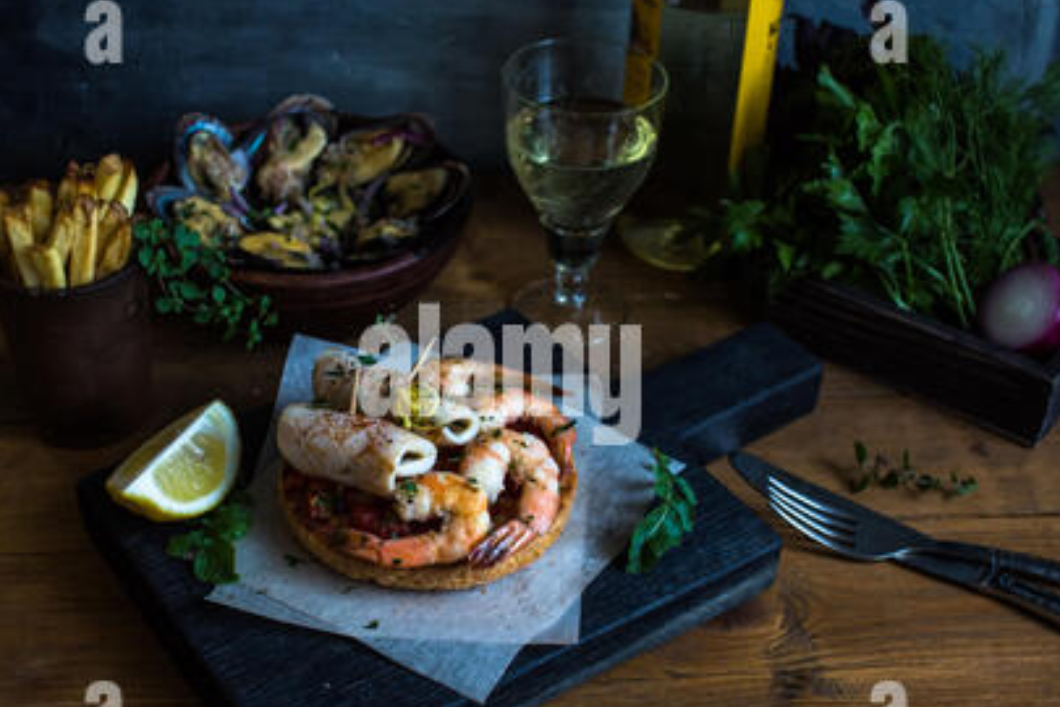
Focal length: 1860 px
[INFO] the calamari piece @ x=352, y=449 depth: 80.0 cm
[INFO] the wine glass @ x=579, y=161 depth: 94.4 cm
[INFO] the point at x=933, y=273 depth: 93.8 cm
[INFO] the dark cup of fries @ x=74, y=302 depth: 83.1 cm
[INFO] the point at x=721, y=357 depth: 92.6 cm
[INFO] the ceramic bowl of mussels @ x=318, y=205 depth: 98.7 cm
